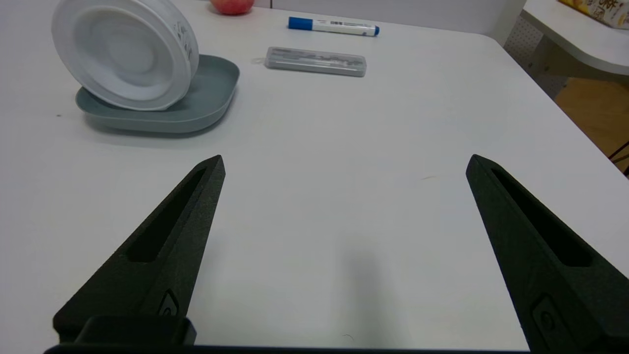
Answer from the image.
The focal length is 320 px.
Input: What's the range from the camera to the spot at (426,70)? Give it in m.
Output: 0.451 meters.
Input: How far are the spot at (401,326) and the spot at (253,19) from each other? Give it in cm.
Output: I'd say 51.6 centimeters.
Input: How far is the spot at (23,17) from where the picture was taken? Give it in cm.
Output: About 44.3 centimeters.
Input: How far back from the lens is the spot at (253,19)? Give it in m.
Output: Close to 0.528 meters.
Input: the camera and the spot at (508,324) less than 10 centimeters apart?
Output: no
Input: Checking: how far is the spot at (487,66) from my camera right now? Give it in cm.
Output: Maybe 48.7 centimeters.
